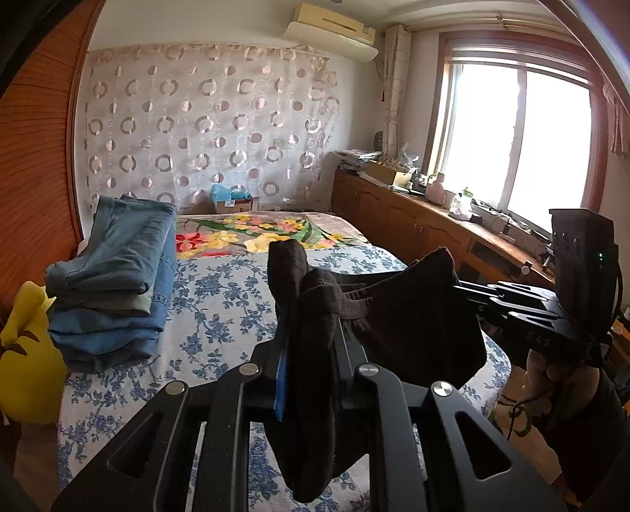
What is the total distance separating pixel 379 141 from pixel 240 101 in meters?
1.394

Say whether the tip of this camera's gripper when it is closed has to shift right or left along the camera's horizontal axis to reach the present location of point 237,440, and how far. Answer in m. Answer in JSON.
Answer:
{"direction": "left", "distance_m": 0.018}

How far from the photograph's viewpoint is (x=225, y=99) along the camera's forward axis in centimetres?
151.8

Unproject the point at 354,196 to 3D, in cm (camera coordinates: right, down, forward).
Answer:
(40.3, -62.7, 209.4)

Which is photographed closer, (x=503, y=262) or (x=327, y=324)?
(x=327, y=324)

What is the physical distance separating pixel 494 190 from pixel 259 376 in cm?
203.0

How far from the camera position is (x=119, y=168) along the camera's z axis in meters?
1.395

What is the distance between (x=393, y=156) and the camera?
2022mm

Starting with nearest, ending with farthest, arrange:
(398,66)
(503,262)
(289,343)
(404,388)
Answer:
1. (404,388)
2. (289,343)
3. (503,262)
4. (398,66)

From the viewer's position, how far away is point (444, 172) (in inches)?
69.16

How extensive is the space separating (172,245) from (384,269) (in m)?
0.429

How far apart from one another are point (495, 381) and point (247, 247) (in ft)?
3.397

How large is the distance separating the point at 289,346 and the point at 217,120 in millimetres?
2052

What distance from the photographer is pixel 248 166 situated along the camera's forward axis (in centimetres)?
192.2

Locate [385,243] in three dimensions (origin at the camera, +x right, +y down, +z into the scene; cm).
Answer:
(59.7, -18.8, 185.7)

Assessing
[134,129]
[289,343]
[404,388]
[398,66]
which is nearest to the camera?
[404,388]

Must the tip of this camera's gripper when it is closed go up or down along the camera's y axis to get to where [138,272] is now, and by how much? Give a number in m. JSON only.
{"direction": "up", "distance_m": 0.029}

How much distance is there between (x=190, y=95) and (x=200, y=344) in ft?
6.434

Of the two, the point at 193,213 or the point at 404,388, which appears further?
the point at 193,213

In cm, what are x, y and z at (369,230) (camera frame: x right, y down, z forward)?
(50.4, -30.2, 199.3)

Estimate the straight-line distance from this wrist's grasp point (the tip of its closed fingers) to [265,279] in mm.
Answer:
310

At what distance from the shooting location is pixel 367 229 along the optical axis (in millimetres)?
2011

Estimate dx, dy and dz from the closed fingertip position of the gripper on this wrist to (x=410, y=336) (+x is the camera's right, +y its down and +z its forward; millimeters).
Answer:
(73, 15, 29)

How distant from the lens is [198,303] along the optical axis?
0.344 metres

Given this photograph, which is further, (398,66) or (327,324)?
(398,66)

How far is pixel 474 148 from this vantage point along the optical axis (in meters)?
1.458

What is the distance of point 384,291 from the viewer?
0.173 metres
